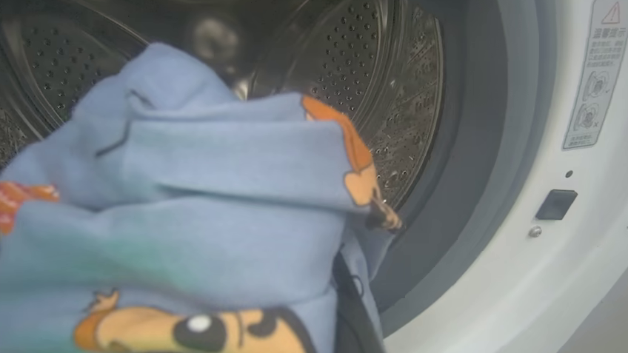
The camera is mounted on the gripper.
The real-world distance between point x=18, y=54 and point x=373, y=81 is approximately 41.0 cm.
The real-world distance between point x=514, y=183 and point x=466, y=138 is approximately 3.6 cm.
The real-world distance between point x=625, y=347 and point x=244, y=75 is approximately 92.1 cm.
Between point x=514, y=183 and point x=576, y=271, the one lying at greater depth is point x=576, y=271.
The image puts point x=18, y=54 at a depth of 37.6 cm.
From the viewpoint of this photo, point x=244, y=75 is 46.3 cm away.
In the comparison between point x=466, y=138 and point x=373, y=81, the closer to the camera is point x=466, y=138.
